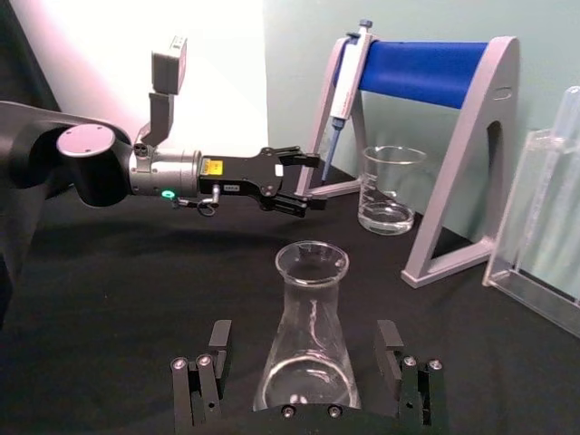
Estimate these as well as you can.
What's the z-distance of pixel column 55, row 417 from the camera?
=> I'd estimate 27.8 cm.
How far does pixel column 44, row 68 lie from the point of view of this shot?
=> That's 84.3 cm.
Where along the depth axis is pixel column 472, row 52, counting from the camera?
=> That's 36.7 cm.
